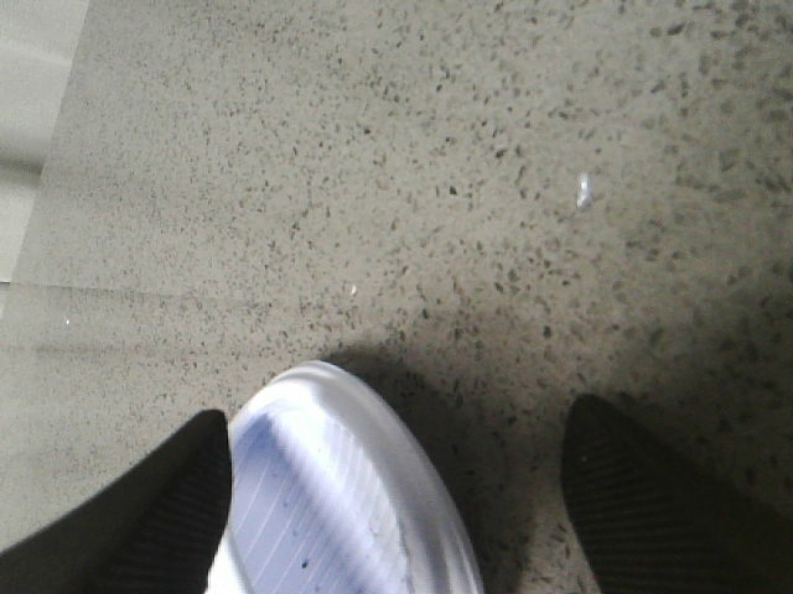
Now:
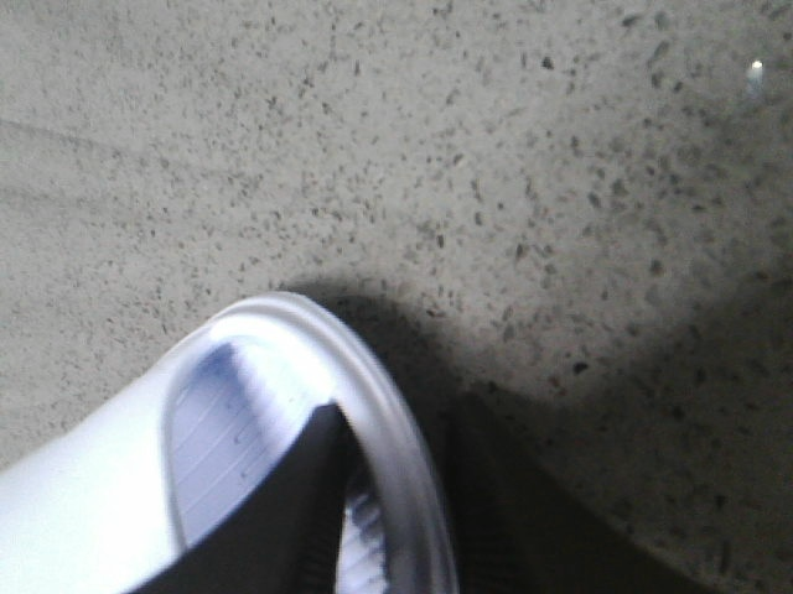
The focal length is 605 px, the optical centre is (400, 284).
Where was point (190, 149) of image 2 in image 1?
[217, 291]
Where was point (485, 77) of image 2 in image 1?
[415, 205]
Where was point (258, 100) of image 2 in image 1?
[262, 246]
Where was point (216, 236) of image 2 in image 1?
[242, 359]
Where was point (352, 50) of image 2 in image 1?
[323, 198]
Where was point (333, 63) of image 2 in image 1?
[311, 210]
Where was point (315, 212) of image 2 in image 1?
[311, 327]
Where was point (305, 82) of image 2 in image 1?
[293, 226]
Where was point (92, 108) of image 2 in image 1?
[142, 269]
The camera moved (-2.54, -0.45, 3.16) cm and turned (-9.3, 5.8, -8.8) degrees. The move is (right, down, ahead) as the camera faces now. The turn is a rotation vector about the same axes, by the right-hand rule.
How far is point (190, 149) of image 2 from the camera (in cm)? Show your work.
Match in image 1: (217, 291)
Lens distortion: small
Without the rotation = (217, 291) rotated by (9.3, -5.8, 8.8) degrees = (153, 156)
Parallax in x = 153 - 190 = -37 px
Pixels from centre = 153 - 400 = -247 px
Depth = (focal length * move right - pixels from centre * move ahead) / parallax = (605 * (-2.54) - (-247) * 3.16) / (-37) = (-1536.7 - (-780.52)) / (-37) = -756.18 / (-37) = 20.4 cm
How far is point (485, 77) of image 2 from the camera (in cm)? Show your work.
Match in image 1: (415, 205)
Lens distortion: small
Without the rotation = (415, 205) rotated by (9.3, -5.8, 8.8) degrees = (373, 101)
Parallax in x = 373 - 485 = -112 px
Pixels from centre = 373 - 400 = -27 px
Depth = (focal length * move right - pixels from centre * move ahead) / parallax = (605 * (-2.54) - (-27) * 3.16) / (-112) = (-1536.7 - (-85.32)) / (-112) = -1451.38 / (-112) = 13.0 cm
